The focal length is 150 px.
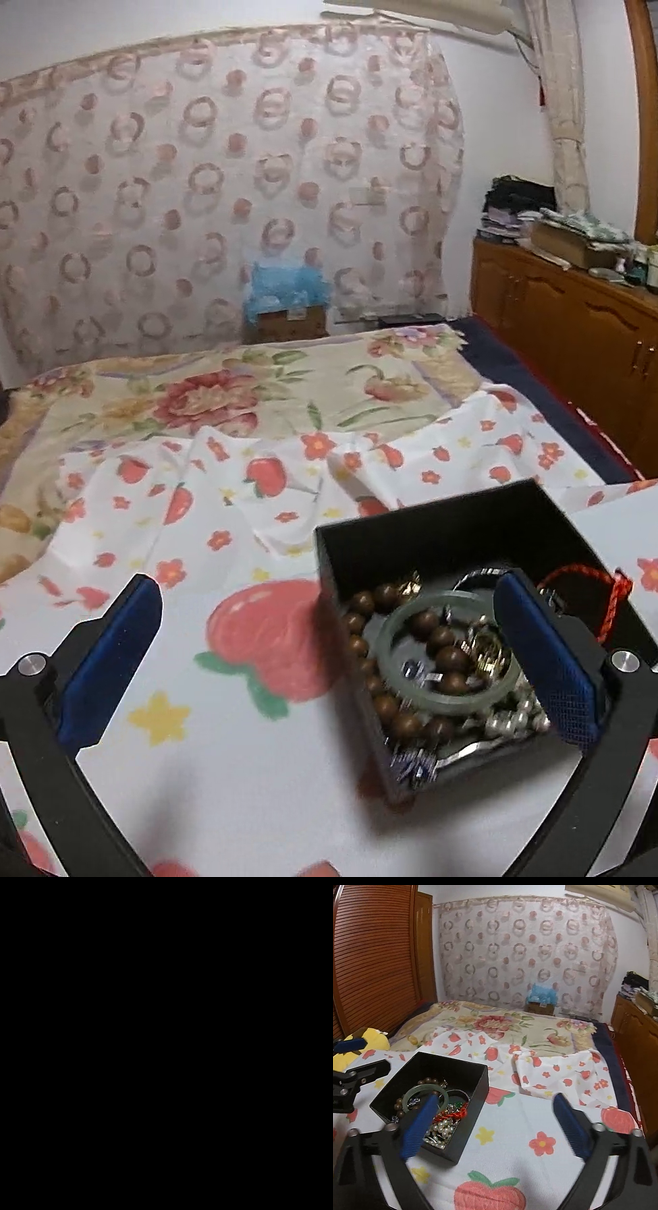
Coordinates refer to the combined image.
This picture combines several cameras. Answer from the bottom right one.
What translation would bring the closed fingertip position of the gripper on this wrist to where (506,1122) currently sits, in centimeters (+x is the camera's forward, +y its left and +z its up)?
(6.8, -1.5, -6.2)

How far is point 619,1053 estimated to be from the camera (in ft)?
2.62

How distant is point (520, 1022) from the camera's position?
3.626ft

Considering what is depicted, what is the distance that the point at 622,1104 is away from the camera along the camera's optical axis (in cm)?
46.6

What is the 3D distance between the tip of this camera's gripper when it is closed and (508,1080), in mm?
476

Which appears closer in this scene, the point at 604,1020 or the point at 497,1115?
the point at 497,1115

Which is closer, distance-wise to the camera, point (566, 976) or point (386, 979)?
point (386, 979)

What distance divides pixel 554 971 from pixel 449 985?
1466 mm

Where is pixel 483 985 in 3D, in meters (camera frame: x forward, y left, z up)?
(1.954, 0.165, 0.825)

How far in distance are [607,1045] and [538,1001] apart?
1038 mm

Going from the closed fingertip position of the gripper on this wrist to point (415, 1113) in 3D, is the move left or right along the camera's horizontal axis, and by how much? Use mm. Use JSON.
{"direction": "left", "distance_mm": 50}

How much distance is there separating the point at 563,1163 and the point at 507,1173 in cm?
7.2

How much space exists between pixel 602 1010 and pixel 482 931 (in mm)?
1826

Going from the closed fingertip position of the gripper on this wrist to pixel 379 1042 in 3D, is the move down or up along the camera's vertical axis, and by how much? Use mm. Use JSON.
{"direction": "up", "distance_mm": 69}

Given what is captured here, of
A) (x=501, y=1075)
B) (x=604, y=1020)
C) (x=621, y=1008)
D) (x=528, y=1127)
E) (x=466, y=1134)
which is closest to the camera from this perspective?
(x=466, y=1134)

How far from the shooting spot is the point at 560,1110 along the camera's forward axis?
8.9 centimetres

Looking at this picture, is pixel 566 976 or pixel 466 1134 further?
pixel 566 976

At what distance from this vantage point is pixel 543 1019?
1124 mm

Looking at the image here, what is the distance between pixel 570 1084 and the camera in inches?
19.53

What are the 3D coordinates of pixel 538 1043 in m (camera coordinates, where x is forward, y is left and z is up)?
(0.896, -0.257, 0.026)

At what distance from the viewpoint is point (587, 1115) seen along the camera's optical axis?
0.19m

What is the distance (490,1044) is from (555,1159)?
0.71 m

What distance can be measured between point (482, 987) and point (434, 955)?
90.6cm

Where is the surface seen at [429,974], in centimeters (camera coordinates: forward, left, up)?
(184.0, 92.3, 103.1)

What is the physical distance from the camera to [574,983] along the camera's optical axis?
5.193 ft

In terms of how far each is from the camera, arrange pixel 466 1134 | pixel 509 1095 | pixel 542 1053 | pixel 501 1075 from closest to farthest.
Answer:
pixel 466 1134 < pixel 509 1095 < pixel 501 1075 < pixel 542 1053

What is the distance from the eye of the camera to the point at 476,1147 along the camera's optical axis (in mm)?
165
